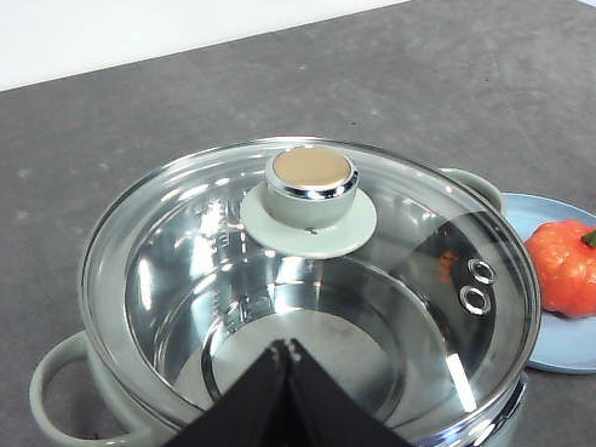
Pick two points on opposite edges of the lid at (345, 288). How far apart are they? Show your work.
Physical span ≈ 23.7 cm
Edges: (81, 272), (538, 300)
Apparent span = √((538 - 81)² + (300 - 272)²) = 458 px
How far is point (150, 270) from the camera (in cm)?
32.5
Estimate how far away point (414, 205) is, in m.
0.354
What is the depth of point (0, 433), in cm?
37.4
